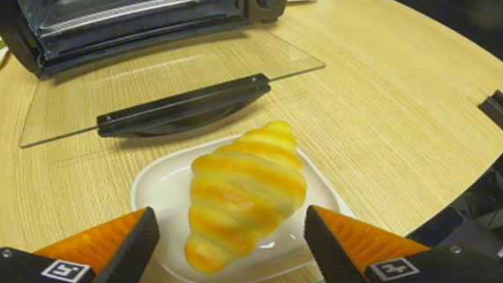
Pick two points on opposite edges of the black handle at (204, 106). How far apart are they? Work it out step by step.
Actual size: about 15.1 cm
Opposite edges: (99, 135), (271, 89)
Size in pixels = sqrt((271 - 99)^2 + (135 - 89)^2) = 178 px
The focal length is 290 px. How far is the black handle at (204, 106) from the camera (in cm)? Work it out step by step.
Depth = focal length * actual size / size in pixels = 290 * 15.1 / 178 = 24.6 cm
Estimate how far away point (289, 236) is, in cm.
18.4
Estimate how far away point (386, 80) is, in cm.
31.6
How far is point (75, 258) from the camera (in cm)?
9.0
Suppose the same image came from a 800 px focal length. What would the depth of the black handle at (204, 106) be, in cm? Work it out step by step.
Depth = focal length * actual size / size in pixels = 800 * 15.1 / 178 = 67.9 cm
